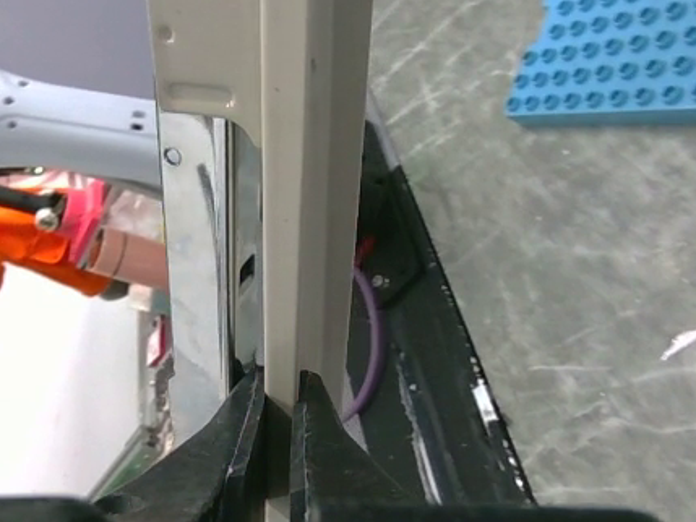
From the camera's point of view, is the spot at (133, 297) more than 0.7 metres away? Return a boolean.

True

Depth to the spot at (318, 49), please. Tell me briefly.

It's 0.096 metres away.

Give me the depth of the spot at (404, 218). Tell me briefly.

Roughly 0.526 metres.

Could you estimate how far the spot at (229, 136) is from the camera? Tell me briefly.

Roughly 0.113 metres.

